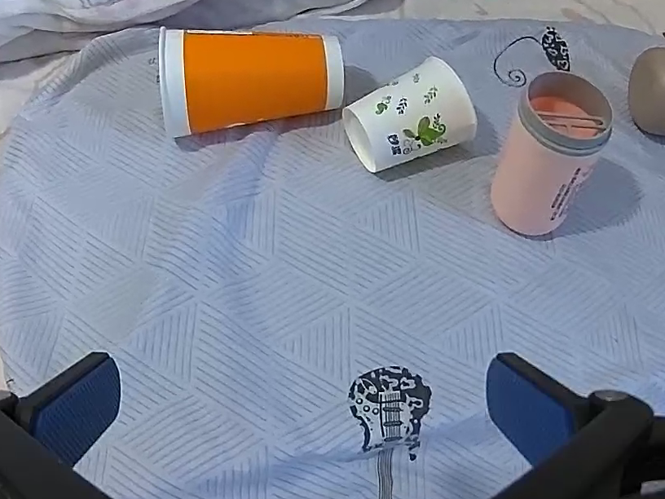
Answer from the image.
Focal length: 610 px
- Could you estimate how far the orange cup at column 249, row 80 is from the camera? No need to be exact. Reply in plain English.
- That's 433 millimeters.
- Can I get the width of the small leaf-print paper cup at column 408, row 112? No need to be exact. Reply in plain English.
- Around 59 millimeters, I'd say.
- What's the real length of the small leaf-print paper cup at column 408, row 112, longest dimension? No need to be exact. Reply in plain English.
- 95 millimeters end to end.
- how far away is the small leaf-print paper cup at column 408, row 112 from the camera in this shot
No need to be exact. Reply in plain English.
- Roughly 413 millimeters.
